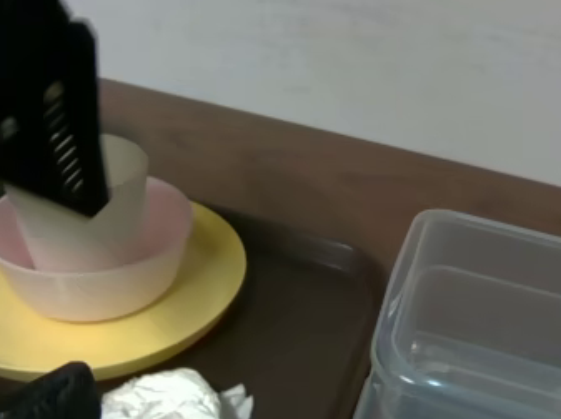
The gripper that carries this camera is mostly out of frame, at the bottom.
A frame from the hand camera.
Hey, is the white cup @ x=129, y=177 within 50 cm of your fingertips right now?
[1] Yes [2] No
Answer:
1
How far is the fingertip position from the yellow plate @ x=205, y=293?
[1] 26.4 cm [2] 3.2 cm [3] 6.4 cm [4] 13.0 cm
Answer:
1
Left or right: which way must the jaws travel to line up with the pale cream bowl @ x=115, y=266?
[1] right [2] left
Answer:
2
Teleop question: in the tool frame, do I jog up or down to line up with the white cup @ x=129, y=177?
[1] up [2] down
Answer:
2
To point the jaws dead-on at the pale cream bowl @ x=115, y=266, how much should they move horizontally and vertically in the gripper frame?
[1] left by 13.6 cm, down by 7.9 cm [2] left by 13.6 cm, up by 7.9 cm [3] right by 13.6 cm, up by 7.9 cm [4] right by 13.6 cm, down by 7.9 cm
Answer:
1
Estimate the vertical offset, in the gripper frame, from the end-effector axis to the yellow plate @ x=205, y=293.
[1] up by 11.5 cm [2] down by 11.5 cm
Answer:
2
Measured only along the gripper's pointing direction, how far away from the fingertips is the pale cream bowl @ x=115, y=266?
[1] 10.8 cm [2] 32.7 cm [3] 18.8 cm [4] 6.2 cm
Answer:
3
